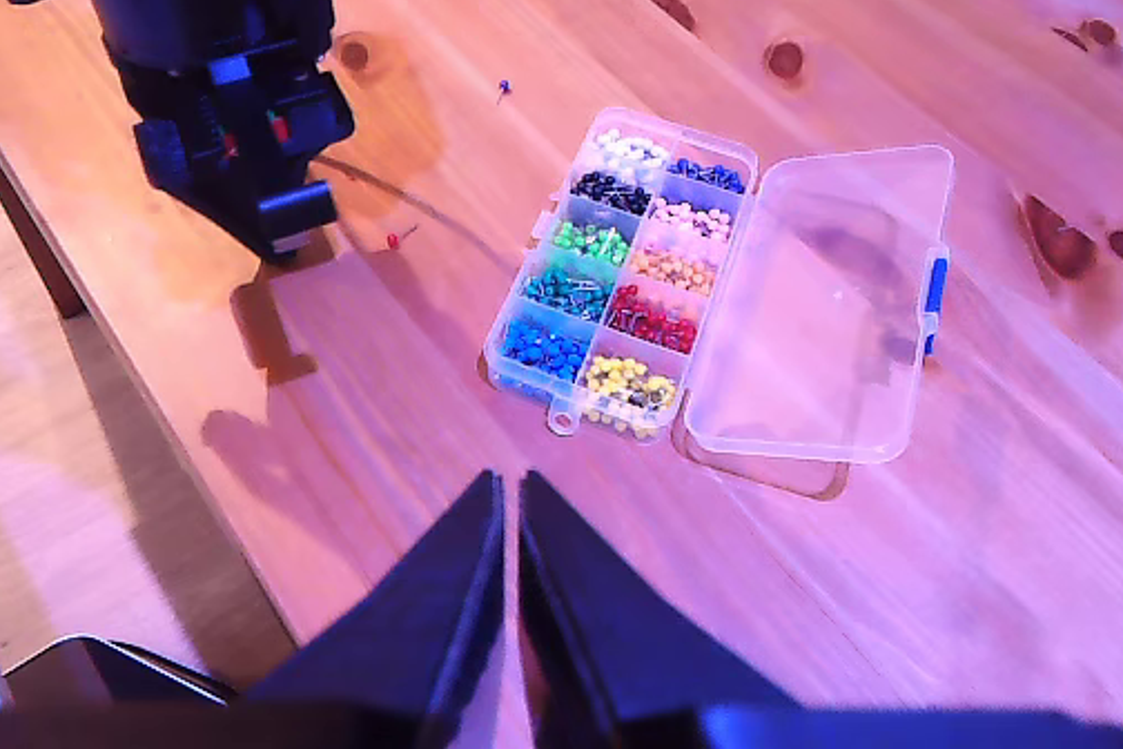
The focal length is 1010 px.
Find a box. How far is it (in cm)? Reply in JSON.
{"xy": [818, 317], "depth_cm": 35.6}
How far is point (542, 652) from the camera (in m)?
0.103
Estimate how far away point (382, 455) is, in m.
0.317
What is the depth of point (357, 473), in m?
0.313
